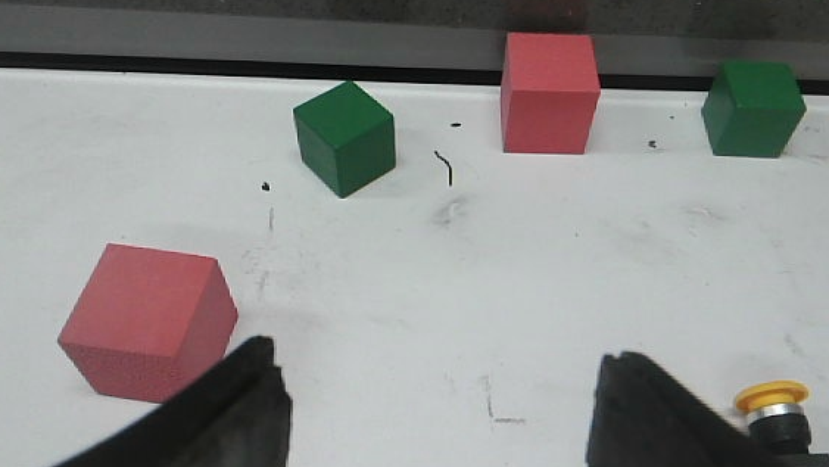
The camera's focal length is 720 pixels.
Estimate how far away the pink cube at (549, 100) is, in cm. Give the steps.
Actual size ≈ 8.1 cm
Opposite edges: (549, 151), (551, 33)
Size in the image = √((551 - 549)² + (151 - 33)²) = 118 px
Depth = focal length × actual size / size in the image = 720 × 8.1 / 118 = 49.4 cm
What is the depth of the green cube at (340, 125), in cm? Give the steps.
Actual size ≈ 6.5 cm
Opposite edges: (322, 92), (371, 180)
Size in the image = √((371 - 322)² + (180 - 92)²) = 101 px
Depth = focal length × actual size / size in the image = 720 × 6.5 / 101 = 46.3 cm
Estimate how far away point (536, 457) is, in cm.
38.1
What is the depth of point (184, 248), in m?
0.453
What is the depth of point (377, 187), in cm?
49.1
